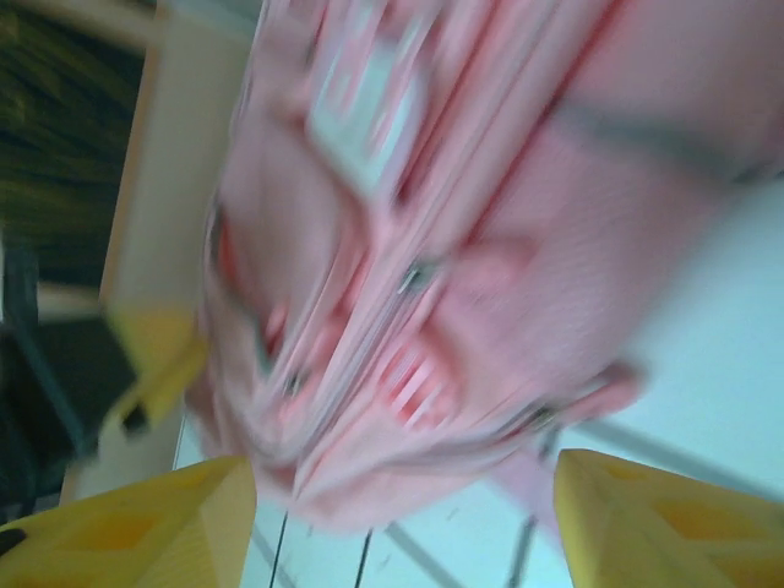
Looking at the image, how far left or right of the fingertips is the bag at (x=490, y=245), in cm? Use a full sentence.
The side offset from the fingertips to the bag at (x=490, y=245) works out to 3.1 centimeters to the right.
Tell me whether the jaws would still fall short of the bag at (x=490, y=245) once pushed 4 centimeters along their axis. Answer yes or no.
yes
